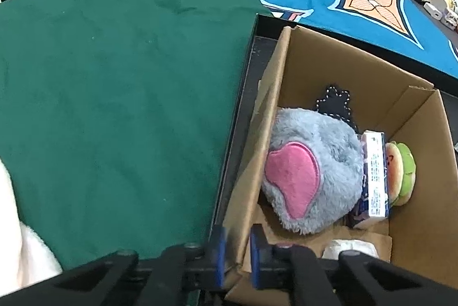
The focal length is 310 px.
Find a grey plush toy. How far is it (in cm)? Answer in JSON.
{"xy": [314, 164], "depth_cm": 19.5}
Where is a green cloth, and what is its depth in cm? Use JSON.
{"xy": [99, 85], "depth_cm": 30.7}
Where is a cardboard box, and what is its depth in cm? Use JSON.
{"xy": [392, 100], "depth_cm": 26.6}
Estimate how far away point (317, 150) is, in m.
0.197
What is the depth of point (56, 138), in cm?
26.9
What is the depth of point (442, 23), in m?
0.623
